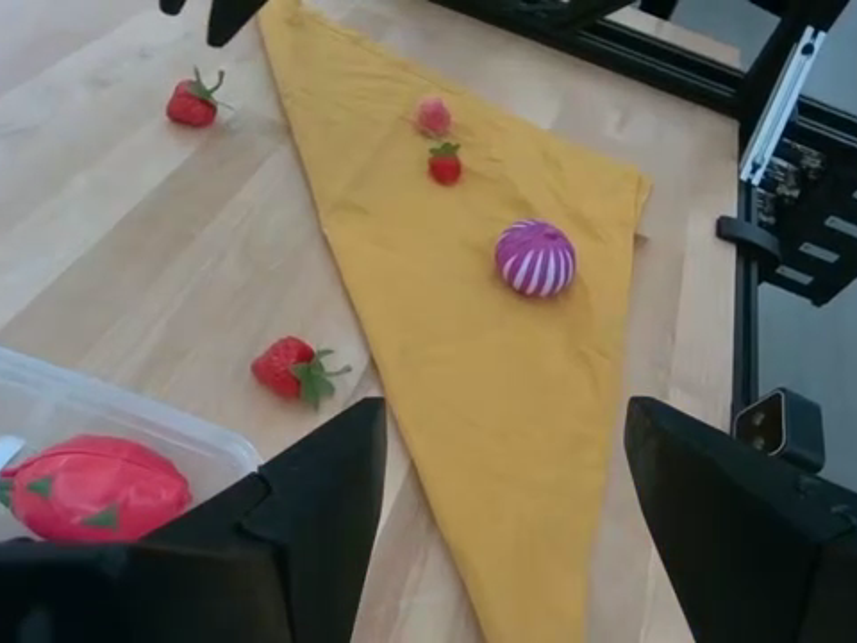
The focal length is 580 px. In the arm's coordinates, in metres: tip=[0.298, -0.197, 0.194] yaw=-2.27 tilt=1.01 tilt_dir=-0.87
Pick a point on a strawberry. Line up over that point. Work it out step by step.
Strawberry: at (290, 374)
Where the gripper would land: (371, 618)
Error right in the picture ≈ -0.056 m
Error up in the picture ≈ 0.113 m
Picture right, in the arm's axes = (cos(yaw), sin(yaw)) = (cos(-2.27), sin(-2.27)) = (-0.644, -0.765)
Picture up, in the arm's axes = (-sin(yaw), cos(yaw)) = (0.765, -0.644)
Move = error right * picture right + error up * picture up = -0.056 * (-0.644, -0.765) + 0.113 * (0.765, -0.644) = (0.123, -0.030) m
New position = tip + move = (0.298, -0.197) + (0.123, -0.030) = (0.421, -0.227) m
Distance to move = sqrt(0.123^2 + (-0.030)^2) = 0.127 m
Lined up already (within 0.02 m)? 0.127 >= 0.02, so no
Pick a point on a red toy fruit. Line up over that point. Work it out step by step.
Red toy fruit: at (95, 492)
Where the gripper would land: (371, 618)
Error right in the picture ≈ -0.120 m
Error up in the picture ≈ 0.034 m
Picture right, in the arm's axes = (cos(yaw), sin(yaw)) = (cos(-2.27), sin(-2.27)) = (-0.644, -0.765)
Picture up, in the arm's axes = (-sin(yaw), cos(yaw)) = (0.765, -0.644)
Move = error right * picture right + error up * picture up = -0.120 * (-0.644, -0.765) + 0.034 * (0.765, -0.644) = (0.103, 0.070) m
New position = tip + move = (0.298, -0.197) + (0.103, 0.070) = (0.401, -0.127) m
Distance to move = sqrt(0.103^2 + 0.070^2) = 0.125 m
Lined up already (within 0.02 m)? 0.125 >= 0.02, so no
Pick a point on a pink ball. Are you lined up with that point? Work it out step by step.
Pink ball: at (536, 261)
Where the gripper would land: (371, 618)
Error right in the picture ≈ 0.085 m
Error up in the picture ≈ 0.208 m
Picture right, in the arm's axes = (cos(yaw), sin(yaw)) = (cos(-2.27), sin(-2.27)) = (-0.644, -0.765)
Picture up, in the arm's axes = (-sin(yaw), cos(yaw)) = (0.765, -0.644)
Move = error right * picture right + error up * picture up = 0.085 * (-0.644, -0.765) + 0.208 * (0.765, -0.644) = (0.104, -0.199) m
New position = tip + move = (0.298, -0.197) + (0.104, -0.199) = (0.402, -0.396) m
Distance to move = sqrt(0.104^2 + (-0.199)^2) = 0.225 m
Lined up (within 0.02 m)? 0.225 >= 0.02, so no
